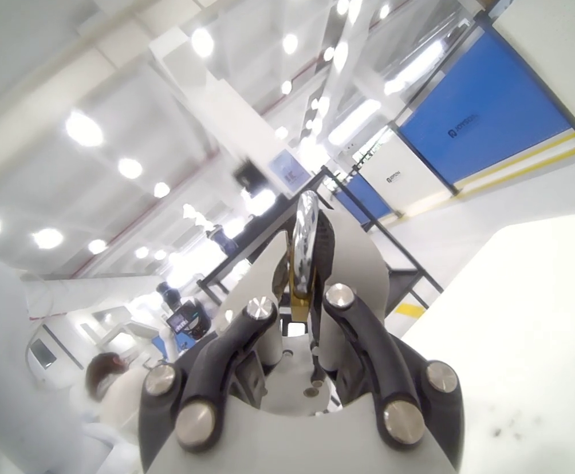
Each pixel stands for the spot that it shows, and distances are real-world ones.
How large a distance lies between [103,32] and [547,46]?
3.436 meters

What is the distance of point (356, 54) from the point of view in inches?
173.31

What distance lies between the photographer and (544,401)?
0.864 ft

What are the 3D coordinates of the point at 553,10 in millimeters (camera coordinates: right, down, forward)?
(1558, -1342, 1353)

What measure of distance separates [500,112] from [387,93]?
3391mm

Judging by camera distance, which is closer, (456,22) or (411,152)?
(411,152)

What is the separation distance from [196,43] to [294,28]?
1.537 m

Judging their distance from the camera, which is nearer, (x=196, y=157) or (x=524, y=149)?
(x=524, y=149)

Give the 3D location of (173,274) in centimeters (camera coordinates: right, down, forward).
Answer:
(-255.6, 84.4, 629.5)

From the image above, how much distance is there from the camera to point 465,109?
2.316 meters

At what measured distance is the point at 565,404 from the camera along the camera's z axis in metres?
0.243

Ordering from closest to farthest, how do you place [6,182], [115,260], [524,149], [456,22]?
[524,149] < [6,182] < [456,22] < [115,260]

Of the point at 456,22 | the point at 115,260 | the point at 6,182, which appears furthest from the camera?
the point at 115,260

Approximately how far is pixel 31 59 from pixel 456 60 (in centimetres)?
363.8

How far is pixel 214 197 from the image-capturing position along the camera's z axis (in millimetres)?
5862

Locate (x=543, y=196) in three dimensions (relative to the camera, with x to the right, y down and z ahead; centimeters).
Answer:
(171.1, -27.1, 165.5)

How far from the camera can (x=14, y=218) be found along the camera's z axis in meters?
3.346

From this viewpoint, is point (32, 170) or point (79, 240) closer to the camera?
point (32, 170)

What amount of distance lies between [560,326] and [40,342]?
6.646 m

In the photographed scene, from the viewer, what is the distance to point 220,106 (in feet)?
9.758

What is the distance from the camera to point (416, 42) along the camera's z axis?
5030 mm

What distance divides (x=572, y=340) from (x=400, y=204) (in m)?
4.251

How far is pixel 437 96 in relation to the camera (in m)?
2.451
